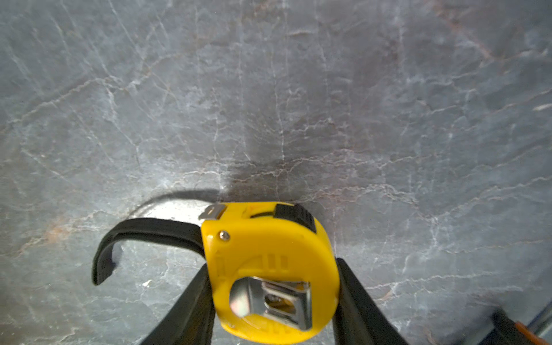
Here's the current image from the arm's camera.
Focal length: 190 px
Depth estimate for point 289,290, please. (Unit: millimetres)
75 millimetres
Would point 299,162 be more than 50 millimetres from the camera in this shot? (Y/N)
Y
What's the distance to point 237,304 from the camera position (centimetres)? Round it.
8 centimetres
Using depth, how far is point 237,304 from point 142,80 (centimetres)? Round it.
10 centimetres
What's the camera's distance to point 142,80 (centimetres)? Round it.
9 centimetres
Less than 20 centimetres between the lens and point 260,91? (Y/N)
Y
